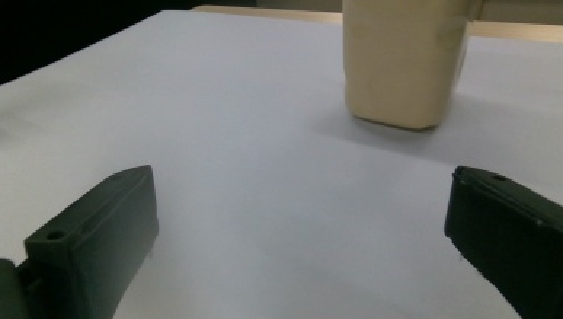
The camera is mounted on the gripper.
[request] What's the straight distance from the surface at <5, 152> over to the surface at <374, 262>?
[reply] 395 millimetres
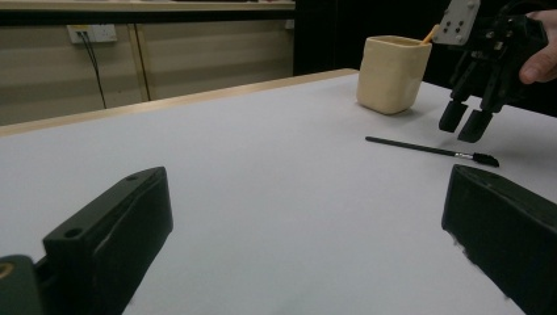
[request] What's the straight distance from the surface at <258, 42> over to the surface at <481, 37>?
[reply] 1587 millimetres
